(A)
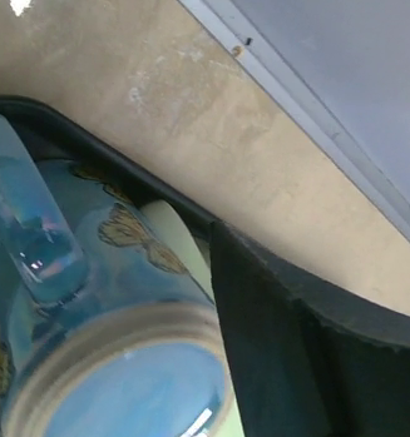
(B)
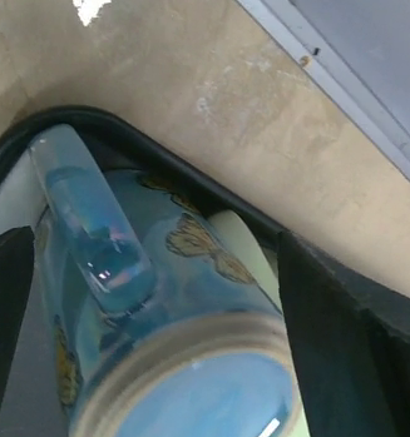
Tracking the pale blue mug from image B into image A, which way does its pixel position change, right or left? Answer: left
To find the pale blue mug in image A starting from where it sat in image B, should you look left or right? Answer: left
